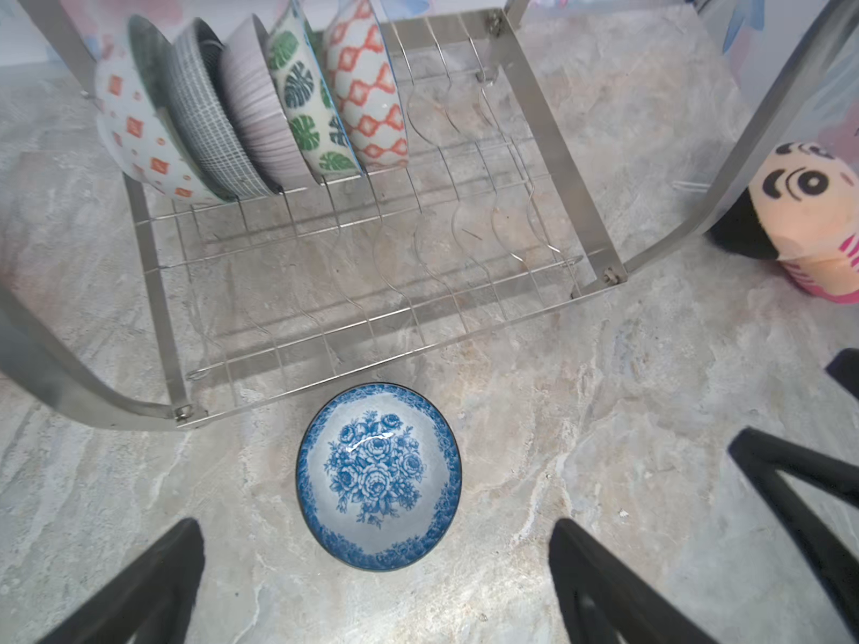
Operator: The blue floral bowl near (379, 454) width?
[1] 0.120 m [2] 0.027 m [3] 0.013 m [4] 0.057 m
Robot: 1
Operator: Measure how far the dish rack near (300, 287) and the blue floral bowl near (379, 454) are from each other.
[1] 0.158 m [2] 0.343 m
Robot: 1
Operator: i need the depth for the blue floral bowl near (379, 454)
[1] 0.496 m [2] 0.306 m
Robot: 2
